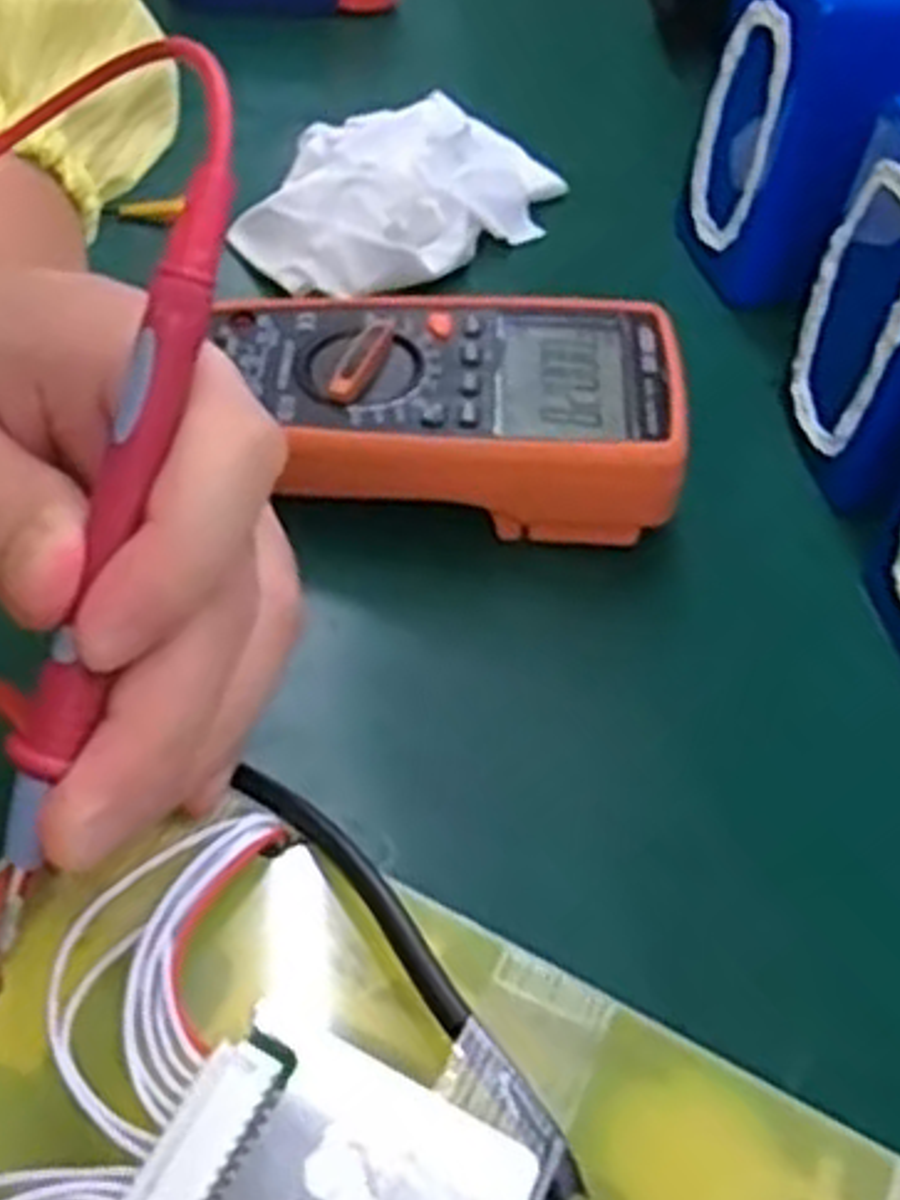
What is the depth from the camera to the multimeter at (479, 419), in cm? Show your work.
Edge pixels: (213, 340), (682, 356)
True size parallel to the image plane: about 17.6 cm
Apparent size = sqrt((682 - 213)^2 + (356 - 340)^2) = 469 px
Focal length: about 1390 px
Distance = focal length * true size / apparent size = 1390 * 17.6 / 469 = 52.2 cm
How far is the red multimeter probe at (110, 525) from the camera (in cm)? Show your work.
Edge pixels: (231, 174), (0, 938)
True size parallel to the image plane: about 12.7 cm
Apparent size = sqrt((231 - 0)^2 + (938 - 174)^2) = 798 px
Distance = focal length * true size / apparent size = 1390 * 12.7 / 798 = 22.1 cm
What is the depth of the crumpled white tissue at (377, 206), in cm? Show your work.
Edge pixels: (229, 247), (541, 162)
True size parallel to the image plane: about 15.1 cm
Apparent size = sqrt((541 - 229)^2 + (247 - 162)^2) = 323 px
Distance = focal length * true size / apparent size = 1390 * 15.1 / 323 = 65.0 cm
